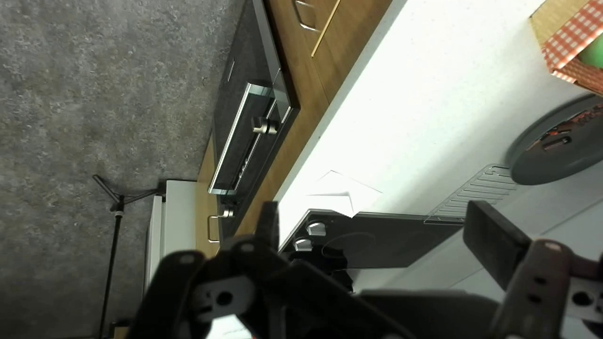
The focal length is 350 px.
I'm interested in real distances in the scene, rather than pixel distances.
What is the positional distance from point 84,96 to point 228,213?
66.4 centimetres

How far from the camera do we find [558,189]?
0.794m

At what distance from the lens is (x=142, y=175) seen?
1575mm

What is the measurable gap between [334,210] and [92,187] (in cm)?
131.0

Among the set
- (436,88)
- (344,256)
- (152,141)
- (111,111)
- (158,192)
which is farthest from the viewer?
(158,192)

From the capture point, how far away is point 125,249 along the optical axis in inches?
75.62

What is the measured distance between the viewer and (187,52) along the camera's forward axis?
1.150 metres

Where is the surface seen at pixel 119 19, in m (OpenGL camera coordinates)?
(-0.543, 0.446, -1.025)

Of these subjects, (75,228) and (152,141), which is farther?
(75,228)

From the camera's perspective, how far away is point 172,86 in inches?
48.94

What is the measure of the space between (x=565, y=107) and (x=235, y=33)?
91.4cm

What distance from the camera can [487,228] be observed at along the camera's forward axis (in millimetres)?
140

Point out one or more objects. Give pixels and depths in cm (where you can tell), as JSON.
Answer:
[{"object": "black appliance", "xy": [252, 106], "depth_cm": 75.7}, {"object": "creased paper", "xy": [346, 195], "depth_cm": 70.1}, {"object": "cooktop", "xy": [391, 238], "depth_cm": 92.1}, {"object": "tripod", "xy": [118, 207], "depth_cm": 161.8}, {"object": "wire rack", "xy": [476, 190]}, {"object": "white counter", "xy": [400, 117], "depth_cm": 54.4}]

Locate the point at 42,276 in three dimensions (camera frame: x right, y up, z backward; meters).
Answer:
(-1.562, -0.644, -2.076)

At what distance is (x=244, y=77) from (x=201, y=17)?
28.9cm

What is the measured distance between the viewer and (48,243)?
5.964ft

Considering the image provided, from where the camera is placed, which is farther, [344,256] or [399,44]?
[344,256]

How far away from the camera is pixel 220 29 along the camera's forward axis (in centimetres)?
111.2
